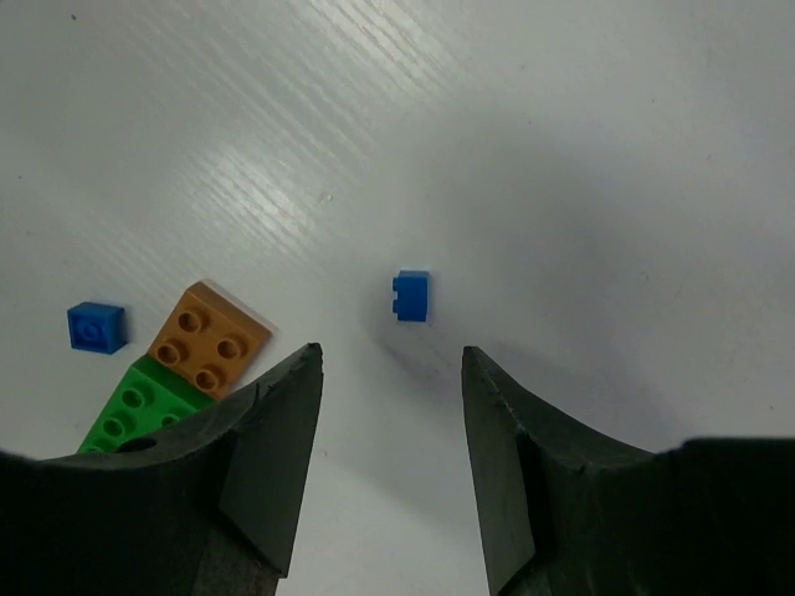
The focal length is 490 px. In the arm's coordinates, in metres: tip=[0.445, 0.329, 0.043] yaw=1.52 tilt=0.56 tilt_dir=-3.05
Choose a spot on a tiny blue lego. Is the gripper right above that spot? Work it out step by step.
Tiny blue lego: pixel (410, 284)
Going straight down, the gripper lands at: (399, 325)
Gap right in the image ≈ 0.005 m
Gap up in the image ≈ 0.017 m
Image right, in the arm's axes = (cos(yaw), sin(yaw)) = (cos(1.52), sin(1.52)) = (0.051, 0.999)
Image up, in the arm's axes = (-sin(yaw), cos(yaw)) = (-0.999, 0.051)
Move = gap right × image right + gap up × image up = 0.005 × (0.051, 0.999) + 0.017 × (-0.999, 0.051) = (-0.017, 0.006) m
Target = tip + move = (0.445, 0.329) + (-0.017, 0.006) = (0.428, 0.335) m
Length of the move = √((-0.017)² + 0.006²) = 0.018 m
Lined up (within 0.02 m)? 0.018 < 0.02, so yes
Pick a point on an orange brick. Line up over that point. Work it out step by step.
Orange brick: pixel (208, 340)
Going straight down, the gripper lands at: (399, 325)
Gap right in the image ≈ -0.067 m
Gap up in the image ≈ -0.004 m
Image right, in the arm's axes = (cos(yaw), sin(yaw)) = (cos(1.52), sin(1.52)) = (0.051, 0.999)
Image up, in the arm's axes = (-sin(yaw), cos(yaw)) = (-0.999, 0.051)
Move = gap right × image right + gap up × image up = -0.067 × (0.051, 0.999) + (-0.004) × (-0.999, 0.051) = (0.001, -0.067) m
Target = tip + move = (0.445, 0.329) + (0.001, -0.067) = (0.446, 0.262) m
Length of the move = √(0.001² + (-0.067)²) = 0.067 m
Lined up before moving (within 0.02 m)? 0.067 ≥ 0.02, so no
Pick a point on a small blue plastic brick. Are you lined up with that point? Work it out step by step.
Small blue plastic brick: pixel (95, 323)
Going straight down, the gripper lands at: (399, 325)
Gap right in the image ≈ -0.111 m
Gap up in the image ≈ -0.001 m
Image right, in the arm's axes = (cos(yaw), sin(yaw)) = (cos(1.52), sin(1.52)) = (0.051, 0.999)
Image up, in the arm's axes = (-sin(yaw), cos(yaw)) = (-0.999, 0.051)
Move = gap right × image right + gap up × image up = -0.111 × (0.051, 0.999) + (-0.001) × (-0.999, 0.051) = (-0.005, -0.111) m
Target = tip + move = (0.445, 0.329) + (-0.005, -0.111) = (0.440, 0.218) m
Length of the move = √((-0.005)² + (-0.111)²) = 0.111 m
Lined up (within 0.02 m)? 0.111 ≥ 0.02, so no
